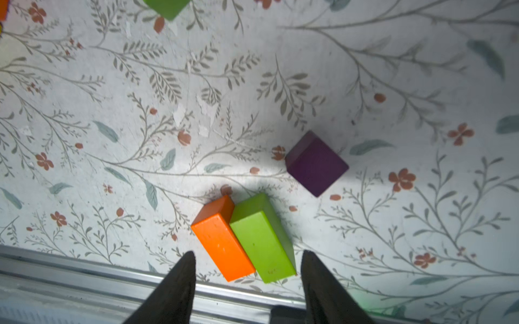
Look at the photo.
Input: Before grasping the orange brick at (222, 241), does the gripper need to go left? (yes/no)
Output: yes
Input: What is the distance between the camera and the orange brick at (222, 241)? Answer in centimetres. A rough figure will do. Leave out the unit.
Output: 15
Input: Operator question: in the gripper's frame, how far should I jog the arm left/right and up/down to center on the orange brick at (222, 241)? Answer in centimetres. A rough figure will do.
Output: left by 2 / down by 3
